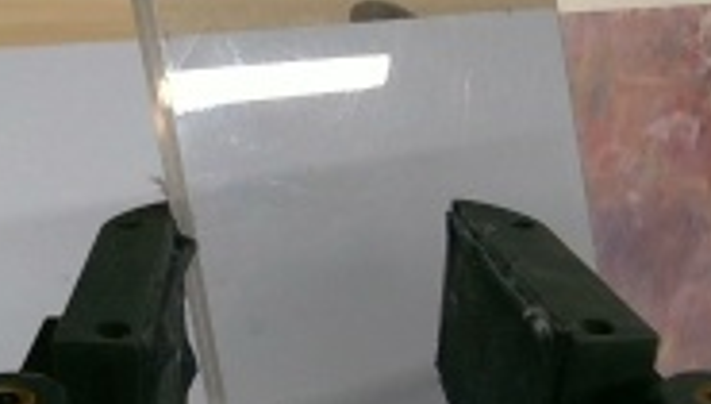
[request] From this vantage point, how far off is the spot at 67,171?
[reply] Roughly 11.5 inches
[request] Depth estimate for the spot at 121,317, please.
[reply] Roughly 3.1 inches
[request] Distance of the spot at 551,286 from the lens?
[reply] Roughly 3.4 inches
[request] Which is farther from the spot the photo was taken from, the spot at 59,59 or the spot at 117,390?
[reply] The spot at 59,59
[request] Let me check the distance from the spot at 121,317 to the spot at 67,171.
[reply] Roughly 9.0 inches
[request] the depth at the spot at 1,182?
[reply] Roughly 10.9 inches
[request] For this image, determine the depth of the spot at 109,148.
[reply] Roughly 12.1 inches
